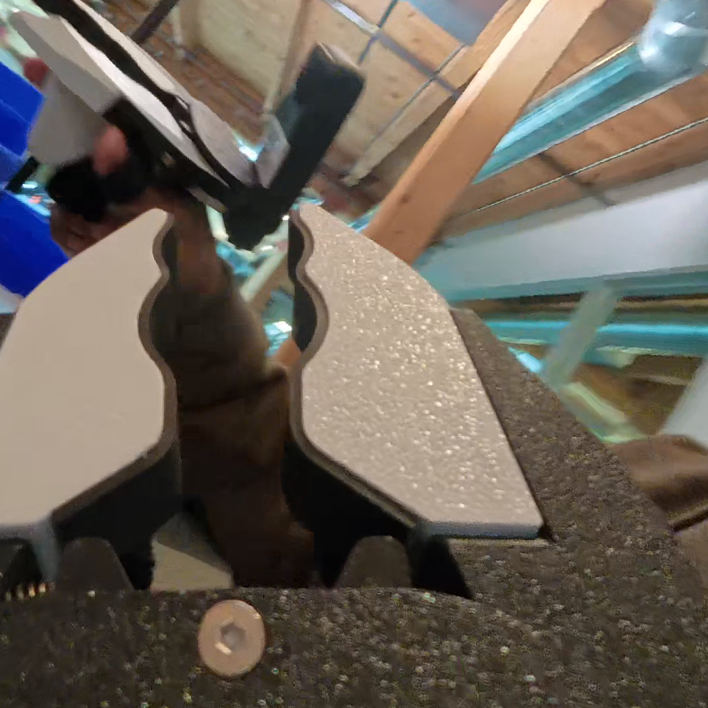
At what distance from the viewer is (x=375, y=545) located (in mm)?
67

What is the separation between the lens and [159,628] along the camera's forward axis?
53mm

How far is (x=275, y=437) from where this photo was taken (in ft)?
1.216

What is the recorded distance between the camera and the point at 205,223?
0.306m

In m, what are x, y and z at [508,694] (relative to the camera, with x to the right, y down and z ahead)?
(0.011, 0.027, 0.056)

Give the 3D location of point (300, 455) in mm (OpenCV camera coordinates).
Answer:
(-8, 12, 75)

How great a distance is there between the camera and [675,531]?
31.5 cm

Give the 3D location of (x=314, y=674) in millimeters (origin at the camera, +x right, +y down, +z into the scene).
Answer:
(-5, 26, 53)

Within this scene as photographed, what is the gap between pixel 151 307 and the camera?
0.090m

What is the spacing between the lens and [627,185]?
3.827 meters

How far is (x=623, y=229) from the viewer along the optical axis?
351.2 cm

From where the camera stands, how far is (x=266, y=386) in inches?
14.59
